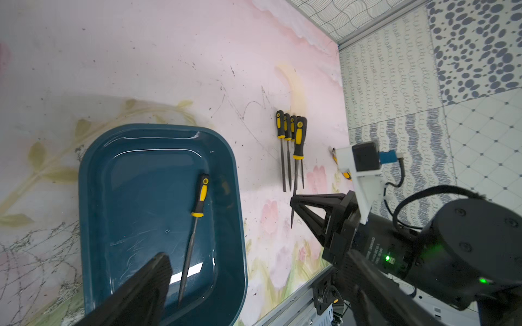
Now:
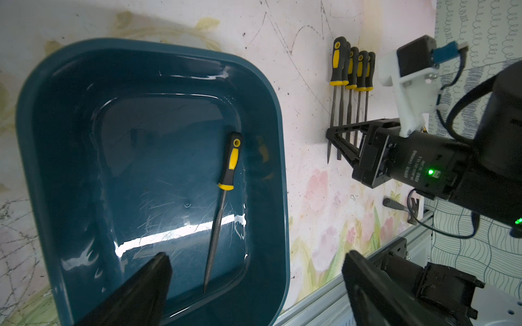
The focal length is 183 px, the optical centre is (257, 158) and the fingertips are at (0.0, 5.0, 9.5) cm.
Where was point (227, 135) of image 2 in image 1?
[198, 176]
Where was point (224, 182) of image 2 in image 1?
[196, 211]
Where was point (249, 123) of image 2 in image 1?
[214, 167]
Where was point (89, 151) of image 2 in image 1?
[99, 191]
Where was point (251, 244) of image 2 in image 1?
[218, 263]
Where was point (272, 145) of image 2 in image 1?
[231, 183]
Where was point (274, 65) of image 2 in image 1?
[231, 127]
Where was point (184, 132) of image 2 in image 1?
[167, 175]
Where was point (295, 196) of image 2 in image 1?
[252, 221]
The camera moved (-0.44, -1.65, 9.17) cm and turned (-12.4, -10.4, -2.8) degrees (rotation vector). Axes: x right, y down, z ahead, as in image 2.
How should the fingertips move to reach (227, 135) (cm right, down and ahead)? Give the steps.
Match in image 1: (198, 176)
Lens distortion: small
Without the rotation = (198, 176) rotated by (12.4, 10.4, 2.8) degrees = (233, 134)
Shift in x = 233 − 227 = 6 px, too small to triangulate
Depth by eye ≈ 21.1 cm
Right of the camera ≈ -3.4 cm
Down from the camera ≈ -2.5 cm
From the fingertips = (right, down, depth) − fingertips = (-3.4, -2.5, 21.1) − (0.0, 5.0, 9.5) = (-3.4, -7.5, 11.6) cm
Between the fingers? no
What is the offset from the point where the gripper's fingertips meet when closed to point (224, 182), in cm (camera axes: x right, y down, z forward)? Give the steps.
Match in image 1: (196, 211)
Lens distortion: small, but non-square pixels can throw off triangulation
Depth by eye ≈ 20.3 cm
Right of the camera ≈ -3.6 cm
Down from the camera ≈ 2.5 cm
From the fingertips = (right, down, depth) − fingertips = (-3.6, 2.5, 20.3) − (0.0, 5.0, 9.5) = (-3.6, -2.5, 10.8) cm
Between the fingers? no
